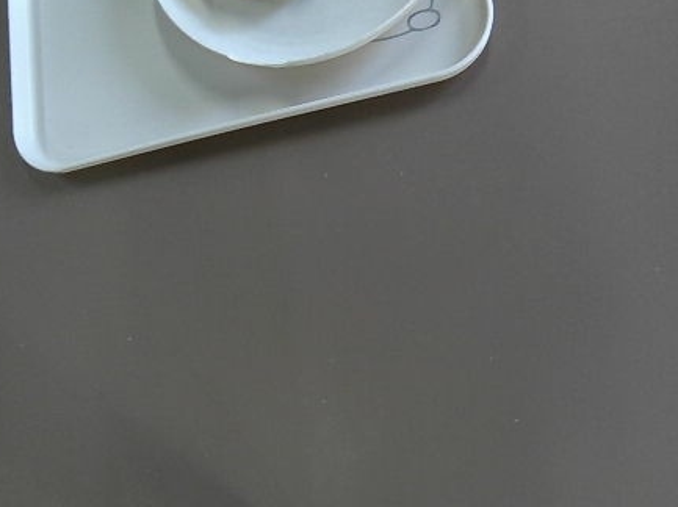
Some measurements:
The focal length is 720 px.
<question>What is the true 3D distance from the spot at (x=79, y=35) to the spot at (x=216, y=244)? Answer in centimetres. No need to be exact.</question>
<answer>That's roughly 18 cm.</answer>
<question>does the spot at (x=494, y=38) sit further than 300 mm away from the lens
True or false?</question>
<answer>true</answer>
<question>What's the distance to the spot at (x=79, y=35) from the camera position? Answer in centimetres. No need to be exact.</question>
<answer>I'd estimate 49 cm.</answer>
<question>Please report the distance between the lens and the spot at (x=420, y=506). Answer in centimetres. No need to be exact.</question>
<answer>36 cm or so.</answer>
